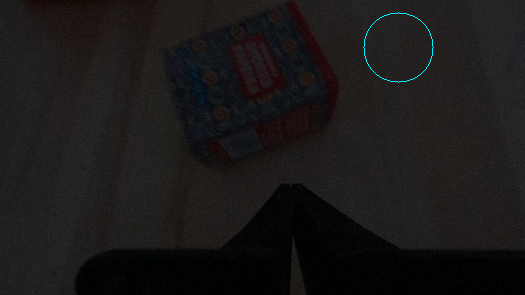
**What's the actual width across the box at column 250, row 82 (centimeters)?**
8.0

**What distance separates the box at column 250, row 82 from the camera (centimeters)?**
13.4

